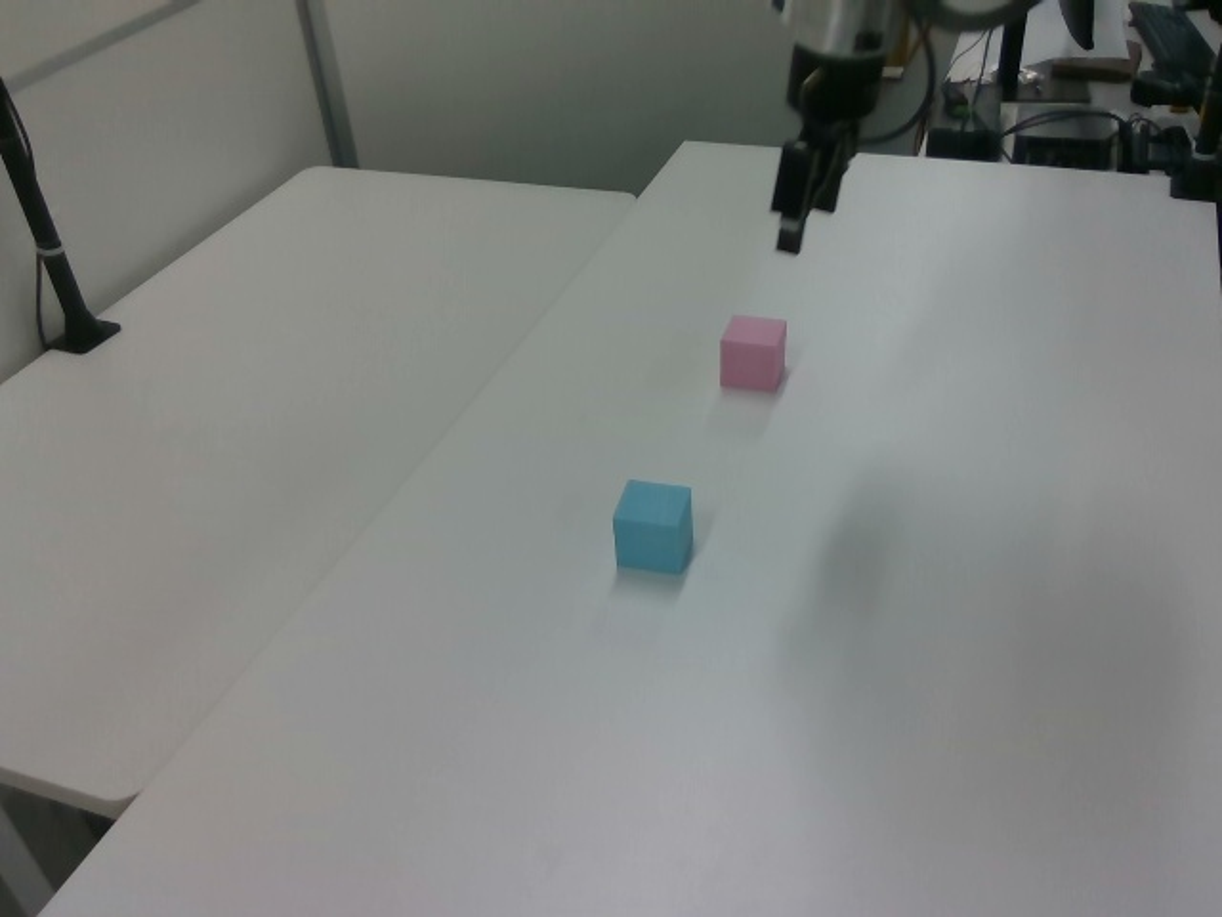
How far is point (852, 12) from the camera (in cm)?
88.5
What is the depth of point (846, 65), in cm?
92.6
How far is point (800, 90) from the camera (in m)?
0.946
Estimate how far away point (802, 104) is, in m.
0.950
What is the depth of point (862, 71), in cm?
92.3
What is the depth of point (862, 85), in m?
0.931
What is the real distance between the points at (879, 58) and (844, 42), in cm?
5.7
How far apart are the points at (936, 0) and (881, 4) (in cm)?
10.2
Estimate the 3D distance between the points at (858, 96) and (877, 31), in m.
0.055
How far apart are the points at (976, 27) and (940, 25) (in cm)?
2.5
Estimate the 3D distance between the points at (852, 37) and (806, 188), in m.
0.120
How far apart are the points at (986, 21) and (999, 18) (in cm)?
0.9
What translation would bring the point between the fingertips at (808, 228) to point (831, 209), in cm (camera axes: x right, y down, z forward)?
2.6, -2.3, 2.7
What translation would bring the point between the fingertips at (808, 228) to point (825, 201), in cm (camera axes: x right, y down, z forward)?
2.0, -3.0, 2.6
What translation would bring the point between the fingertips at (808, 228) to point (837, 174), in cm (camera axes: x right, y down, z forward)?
2.7, -5.0, 0.7
